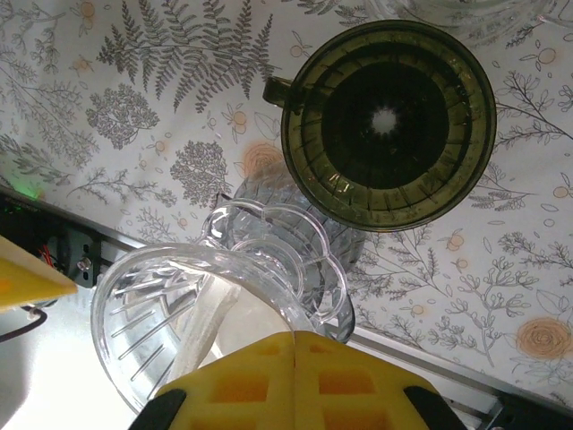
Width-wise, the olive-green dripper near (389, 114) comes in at 0.105 m.
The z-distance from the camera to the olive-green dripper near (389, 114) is 0.250 m.
